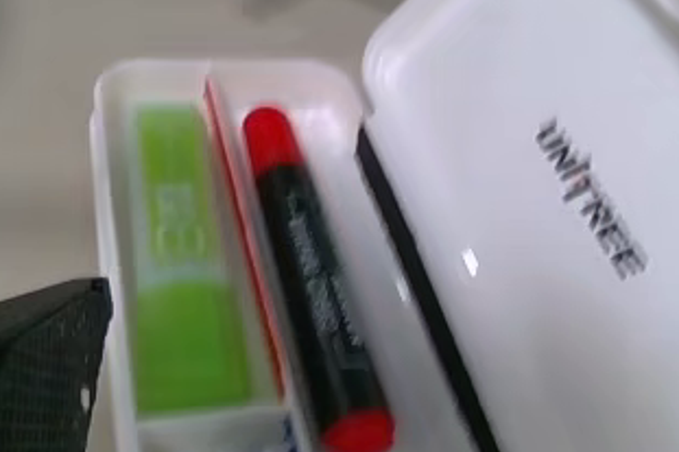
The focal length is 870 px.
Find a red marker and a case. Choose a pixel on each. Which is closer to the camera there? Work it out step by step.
Red marker: at (350, 411), depth ≈ 19.8 cm
Case: at (549, 145), depth ≈ 21.8 cm
Compare the depths: 19.8 < 21.8
Closer: red marker
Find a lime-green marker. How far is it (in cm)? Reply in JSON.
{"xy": [188, 328], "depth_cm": 21.7}
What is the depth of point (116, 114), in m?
0.267
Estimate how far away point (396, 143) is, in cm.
26.3
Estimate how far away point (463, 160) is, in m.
0.241
